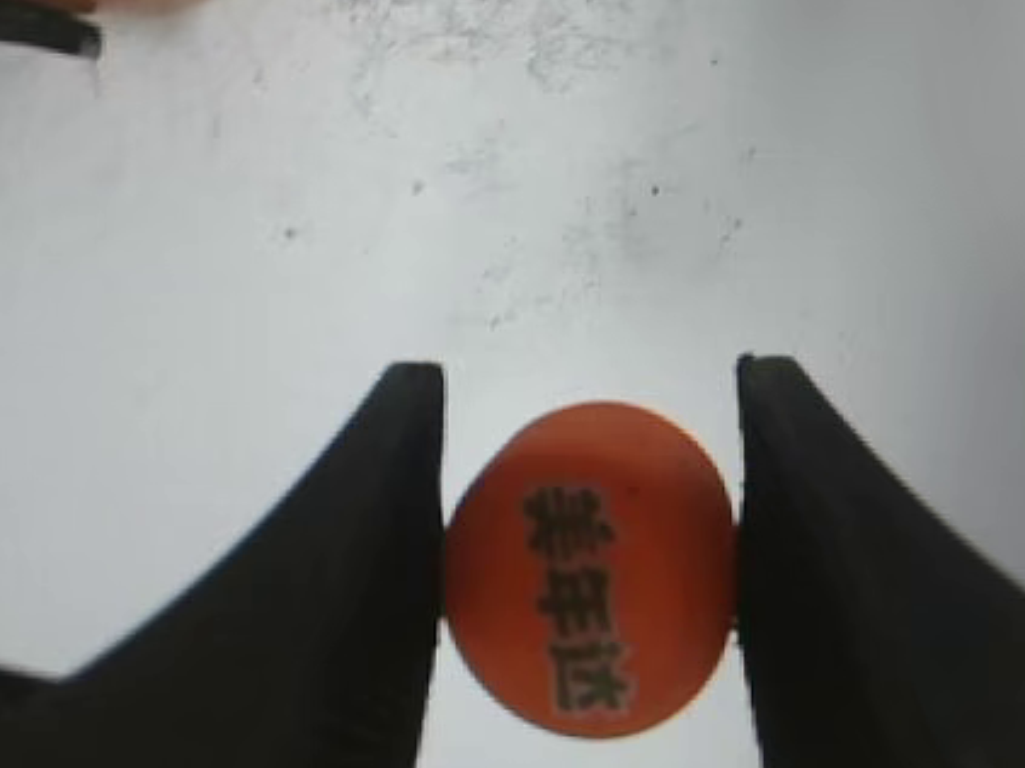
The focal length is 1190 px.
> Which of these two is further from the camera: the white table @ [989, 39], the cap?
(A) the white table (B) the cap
(A) the white table
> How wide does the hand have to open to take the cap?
27mm
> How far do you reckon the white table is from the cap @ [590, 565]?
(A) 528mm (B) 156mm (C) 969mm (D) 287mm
(B) 156mm
